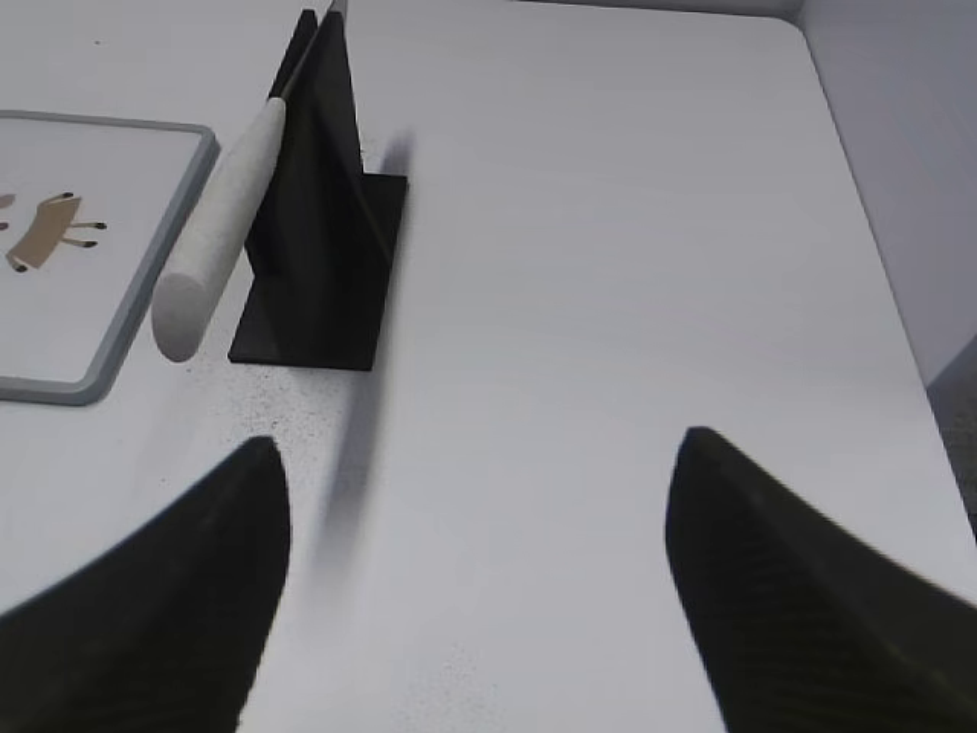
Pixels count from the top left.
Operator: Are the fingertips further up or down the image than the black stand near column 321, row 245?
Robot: The fingertips are further down in the image.
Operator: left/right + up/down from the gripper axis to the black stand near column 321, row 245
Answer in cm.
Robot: Go 7.9cm left and 4.3cm down.
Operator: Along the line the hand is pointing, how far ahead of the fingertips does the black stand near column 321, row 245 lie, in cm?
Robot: Looks like 27.6cm.
